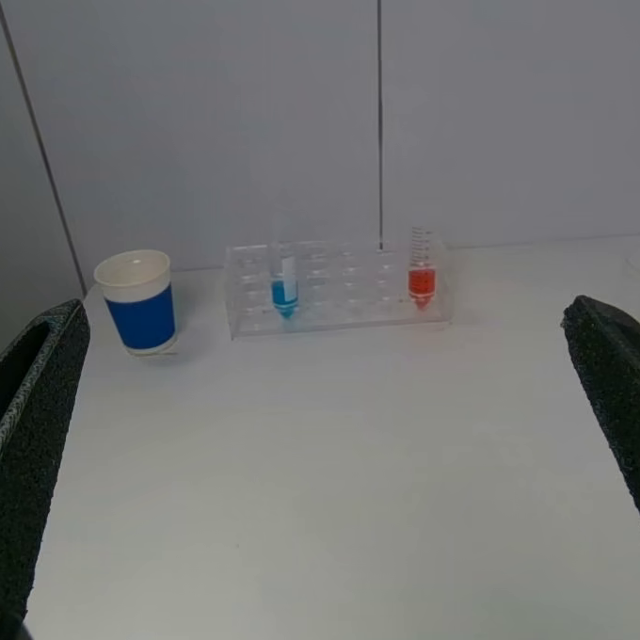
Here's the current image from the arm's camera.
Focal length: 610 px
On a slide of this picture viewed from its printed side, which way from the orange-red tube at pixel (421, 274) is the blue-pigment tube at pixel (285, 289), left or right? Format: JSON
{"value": "left"}
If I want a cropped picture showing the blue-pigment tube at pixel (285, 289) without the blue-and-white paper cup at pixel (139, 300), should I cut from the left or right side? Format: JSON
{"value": "left"}
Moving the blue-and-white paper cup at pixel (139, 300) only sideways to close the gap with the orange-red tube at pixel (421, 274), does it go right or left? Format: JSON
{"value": "right"}
